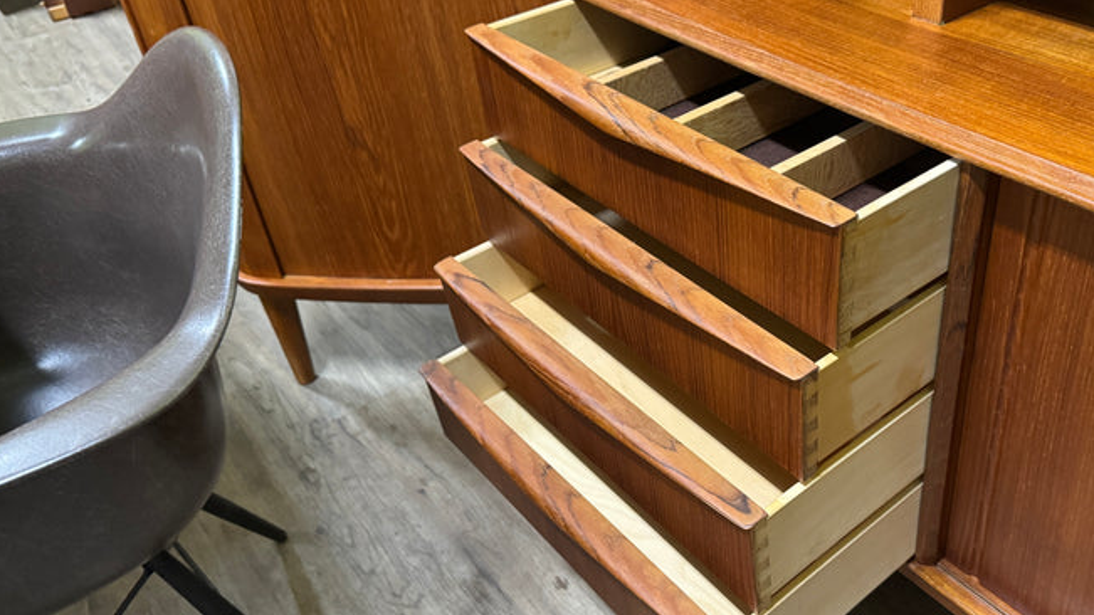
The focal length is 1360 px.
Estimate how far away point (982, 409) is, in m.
1.208
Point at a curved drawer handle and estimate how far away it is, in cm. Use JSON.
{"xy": [659, 133], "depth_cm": 114.0}
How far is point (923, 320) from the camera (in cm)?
114.6
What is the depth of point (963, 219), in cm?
109.9
